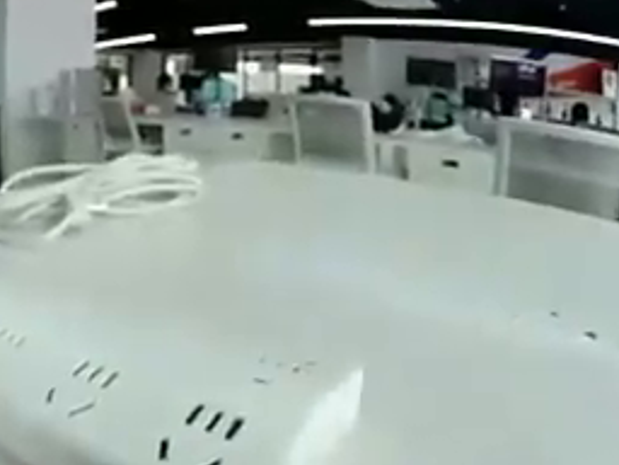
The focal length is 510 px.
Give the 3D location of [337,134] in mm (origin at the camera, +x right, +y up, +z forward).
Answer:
(136, 448, 2323)

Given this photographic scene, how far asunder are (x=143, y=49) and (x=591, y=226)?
5267mm

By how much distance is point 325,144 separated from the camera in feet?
7.891

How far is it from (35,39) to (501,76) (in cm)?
448.2

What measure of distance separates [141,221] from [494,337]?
0.338 m

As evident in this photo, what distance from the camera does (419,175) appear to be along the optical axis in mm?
2279

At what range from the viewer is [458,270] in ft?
1.303

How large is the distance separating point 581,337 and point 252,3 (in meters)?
5.169

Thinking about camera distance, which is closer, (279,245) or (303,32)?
(279,245)

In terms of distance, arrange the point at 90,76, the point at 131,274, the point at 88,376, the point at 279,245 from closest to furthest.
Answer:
the point at 88,376 < the point at 131,274 < the point at 279,245 < the point at 90,76

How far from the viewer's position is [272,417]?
13.4cm

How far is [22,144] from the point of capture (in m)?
3.960

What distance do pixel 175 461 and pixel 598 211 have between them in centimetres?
143.9

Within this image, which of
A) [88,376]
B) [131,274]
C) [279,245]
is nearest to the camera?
[88,376]

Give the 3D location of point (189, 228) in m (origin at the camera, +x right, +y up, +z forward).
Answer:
(-0.108, 0.004, 0.453)

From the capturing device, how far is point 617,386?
22.8cm

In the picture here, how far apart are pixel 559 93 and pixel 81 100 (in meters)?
4.537

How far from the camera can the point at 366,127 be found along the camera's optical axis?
2.246 meters

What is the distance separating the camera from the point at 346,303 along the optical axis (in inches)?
12.12

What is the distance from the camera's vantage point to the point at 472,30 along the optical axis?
4930 millimetres

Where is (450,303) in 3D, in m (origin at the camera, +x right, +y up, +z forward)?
(0.093, -0.044, 0.322)

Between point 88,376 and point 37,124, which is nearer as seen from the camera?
point 88,376

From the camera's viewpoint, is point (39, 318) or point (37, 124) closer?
point (39, 318)
